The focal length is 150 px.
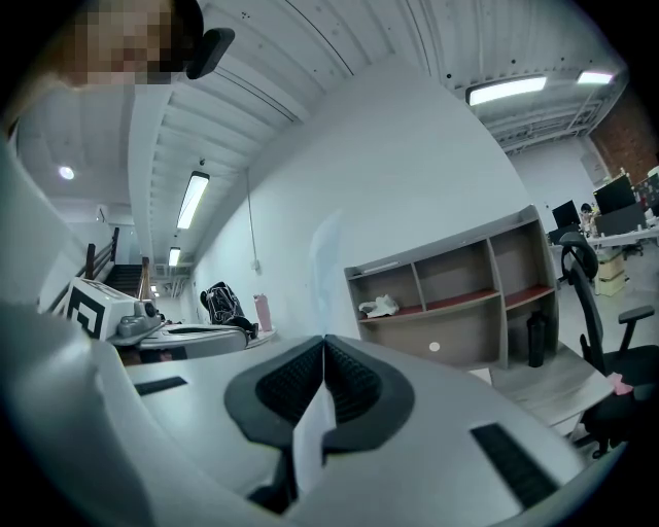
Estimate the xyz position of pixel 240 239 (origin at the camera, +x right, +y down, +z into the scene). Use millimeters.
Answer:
(-1062, -268, 1731)

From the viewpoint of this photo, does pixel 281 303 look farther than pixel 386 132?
Yes

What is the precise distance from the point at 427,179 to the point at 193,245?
14.941 ft

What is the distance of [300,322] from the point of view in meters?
1.158

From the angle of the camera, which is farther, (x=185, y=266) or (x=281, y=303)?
(x=185, y=266)

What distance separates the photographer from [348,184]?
90.4cm

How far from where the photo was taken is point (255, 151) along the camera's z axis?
4.981 feet

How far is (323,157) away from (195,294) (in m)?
5.023

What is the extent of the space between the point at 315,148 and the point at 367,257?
3.066 ft

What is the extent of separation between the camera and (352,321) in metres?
0.901

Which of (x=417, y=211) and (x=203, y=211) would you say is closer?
(x=417, y=211)

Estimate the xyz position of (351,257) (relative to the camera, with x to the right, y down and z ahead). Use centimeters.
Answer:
(13.7, -2.1, 90.3)

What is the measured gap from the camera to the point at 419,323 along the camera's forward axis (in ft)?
2.203

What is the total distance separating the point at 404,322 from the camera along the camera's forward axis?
0.715 meters

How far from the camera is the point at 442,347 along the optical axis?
60.0 cm

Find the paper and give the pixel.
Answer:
(313,432)

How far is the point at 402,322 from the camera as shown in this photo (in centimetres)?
72.1

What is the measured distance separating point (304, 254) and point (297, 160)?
0.815 meters
